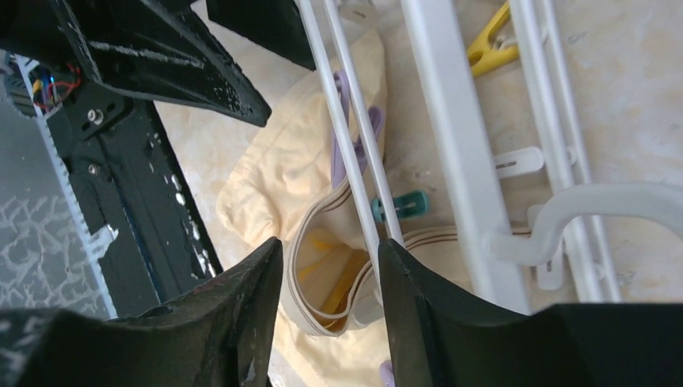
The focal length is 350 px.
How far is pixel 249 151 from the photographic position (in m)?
0.284

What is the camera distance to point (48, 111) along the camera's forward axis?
0.350 meters

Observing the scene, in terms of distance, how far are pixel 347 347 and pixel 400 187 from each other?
0.127 metres

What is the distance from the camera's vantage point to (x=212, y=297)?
0.274 feet

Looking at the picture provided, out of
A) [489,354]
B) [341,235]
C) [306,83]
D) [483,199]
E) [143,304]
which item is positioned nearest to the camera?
[489,354]

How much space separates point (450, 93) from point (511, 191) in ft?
0.297

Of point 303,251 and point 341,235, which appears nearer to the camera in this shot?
point 303,251

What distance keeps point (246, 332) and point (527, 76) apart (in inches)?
8.36

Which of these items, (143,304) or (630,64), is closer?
(630,64)

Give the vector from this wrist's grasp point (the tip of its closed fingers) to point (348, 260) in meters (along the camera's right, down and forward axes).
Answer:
(0.008, 0.020, 0.070)

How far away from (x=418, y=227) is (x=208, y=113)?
0.202 m

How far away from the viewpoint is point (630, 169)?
21.3 cm

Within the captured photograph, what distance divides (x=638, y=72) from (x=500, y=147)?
0.089 meters

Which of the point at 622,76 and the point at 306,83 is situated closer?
the point at 622,76

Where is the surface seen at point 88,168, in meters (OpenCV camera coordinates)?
(-0.245, -0.027, 0.333)

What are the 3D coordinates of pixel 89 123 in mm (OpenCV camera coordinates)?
(-242, -69, 331)

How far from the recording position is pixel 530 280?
0.230 meters

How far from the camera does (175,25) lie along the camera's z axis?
0.453 feet

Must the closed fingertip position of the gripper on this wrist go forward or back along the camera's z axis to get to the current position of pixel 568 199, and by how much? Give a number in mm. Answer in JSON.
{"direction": "back", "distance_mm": 18}

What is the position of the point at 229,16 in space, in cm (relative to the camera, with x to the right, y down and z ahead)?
(-6.5, -10.3, 19.9)

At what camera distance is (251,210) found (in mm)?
274

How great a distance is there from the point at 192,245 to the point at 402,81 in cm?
22.4

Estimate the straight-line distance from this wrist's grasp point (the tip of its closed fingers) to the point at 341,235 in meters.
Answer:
0.060

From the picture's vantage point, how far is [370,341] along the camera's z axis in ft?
0.850

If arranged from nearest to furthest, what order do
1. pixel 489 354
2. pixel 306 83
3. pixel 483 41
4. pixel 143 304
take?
pixel 489 354, pixel 483 41, pixel 306 83, pixel 143 304

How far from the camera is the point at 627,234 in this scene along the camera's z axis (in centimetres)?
21.3

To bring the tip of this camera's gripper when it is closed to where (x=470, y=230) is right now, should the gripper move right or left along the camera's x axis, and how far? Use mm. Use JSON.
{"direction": "right", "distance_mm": 72}
